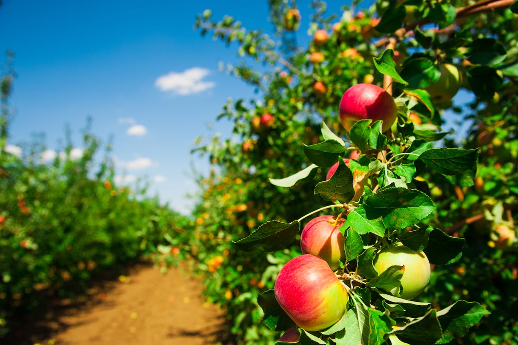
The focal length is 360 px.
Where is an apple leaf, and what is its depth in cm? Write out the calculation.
Pixel: (401, 206)
Opposite edges: (365, 202), (434, 208)
Apparent span = √((434 - 365)² + (208 - 202)²) = 69 px
Actual span ≈ 6.8 cm
Distance from the camera = focal length × actual span / apparent span = 360 × 6.8 / 69 = 35.5 cm
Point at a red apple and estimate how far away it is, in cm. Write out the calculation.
Pixel: (311, 292)
Opposite edges: (287, 262), (333, 324)
Apparent span = √((333 - 287)² + (324 - 262)²) = 77 px
Actual span ≈ 7.9 cm
Distance from the camera = focal length × actual span / apparent span = 360 × 7.9 / 77 = 36.9 cm
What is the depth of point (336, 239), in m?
0.403
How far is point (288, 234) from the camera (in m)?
0.405
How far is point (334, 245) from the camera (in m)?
0.403
